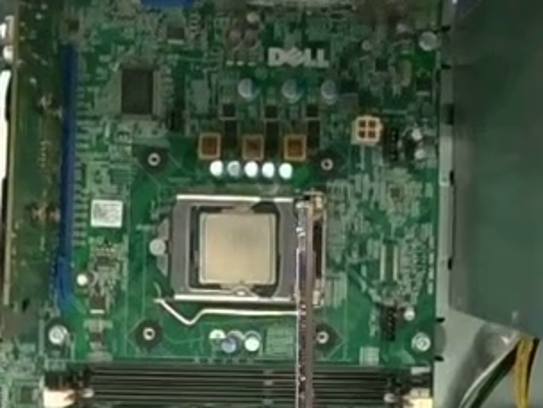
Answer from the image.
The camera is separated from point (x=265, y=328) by 30.6 centimeters.
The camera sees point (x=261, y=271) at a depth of 30.1 centimeters.
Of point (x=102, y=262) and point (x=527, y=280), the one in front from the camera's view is point (x=527, y=280).
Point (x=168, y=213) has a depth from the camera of 30.4 centimeters.
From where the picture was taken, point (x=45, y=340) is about 30.0 centimeters away.
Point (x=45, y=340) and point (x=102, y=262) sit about 4.2 centimeters from each other.
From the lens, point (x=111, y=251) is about 30.4 centimeters away.
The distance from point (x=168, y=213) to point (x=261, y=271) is 4.7 centimeters.
